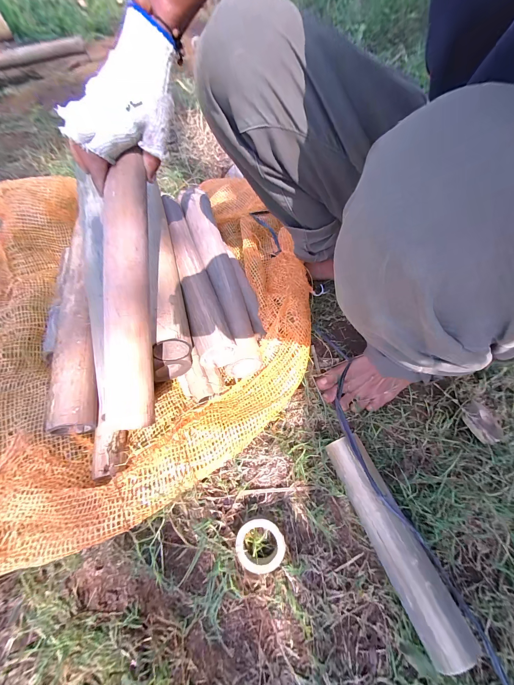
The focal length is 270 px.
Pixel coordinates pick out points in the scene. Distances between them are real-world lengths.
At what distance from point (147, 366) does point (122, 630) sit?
35.4 centimetres

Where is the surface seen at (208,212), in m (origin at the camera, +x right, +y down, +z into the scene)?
(-0.111, -0.300, 0.618)

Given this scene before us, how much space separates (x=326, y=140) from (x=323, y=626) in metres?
0.580

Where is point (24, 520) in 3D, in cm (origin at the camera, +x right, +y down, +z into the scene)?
(-31.1, 23.8, 35.8)

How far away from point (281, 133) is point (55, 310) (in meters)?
0.520

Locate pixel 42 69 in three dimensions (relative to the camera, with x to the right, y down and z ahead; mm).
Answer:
(-1247, -1588, 1558)

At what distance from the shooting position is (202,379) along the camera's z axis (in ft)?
1.599

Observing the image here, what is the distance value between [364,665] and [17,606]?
47.1 centimetres

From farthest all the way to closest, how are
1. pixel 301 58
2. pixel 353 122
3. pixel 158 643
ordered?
1. pixel 158 643
2. pixel 353 122
3. pixel 301 58

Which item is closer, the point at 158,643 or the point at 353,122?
the point at 353,122

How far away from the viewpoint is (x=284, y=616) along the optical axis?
0.341 meters

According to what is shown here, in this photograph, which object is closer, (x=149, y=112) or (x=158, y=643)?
(x=149, y=112)

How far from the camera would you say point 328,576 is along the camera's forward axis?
0.355 m

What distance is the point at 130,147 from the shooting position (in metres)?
0.337

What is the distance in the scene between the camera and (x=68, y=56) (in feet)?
5.086

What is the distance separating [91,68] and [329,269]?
83.67 inches

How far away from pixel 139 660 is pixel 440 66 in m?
0.647

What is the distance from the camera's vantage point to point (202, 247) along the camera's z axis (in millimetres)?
545

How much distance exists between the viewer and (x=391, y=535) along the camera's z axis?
33.4 centimetres

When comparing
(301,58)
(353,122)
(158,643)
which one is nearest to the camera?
(301,58)

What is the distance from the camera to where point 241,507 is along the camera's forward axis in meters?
0.403

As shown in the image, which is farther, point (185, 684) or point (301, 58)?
point (185, 684)

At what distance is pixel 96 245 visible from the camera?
17.59 inches
